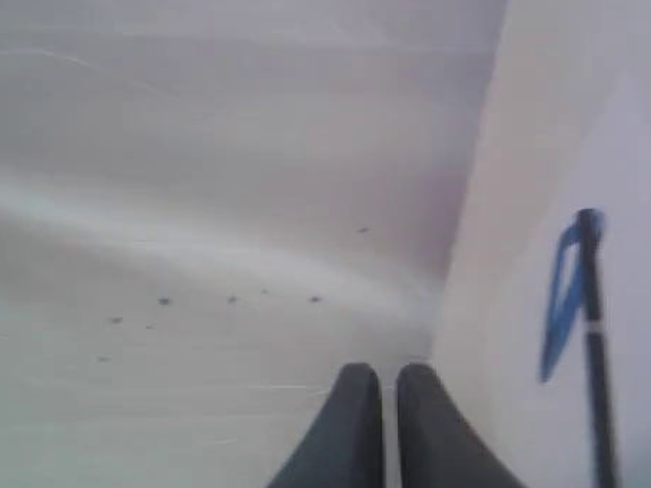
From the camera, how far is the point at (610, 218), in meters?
0.437
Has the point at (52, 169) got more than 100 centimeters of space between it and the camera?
no
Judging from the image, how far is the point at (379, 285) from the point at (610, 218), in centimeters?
49.9
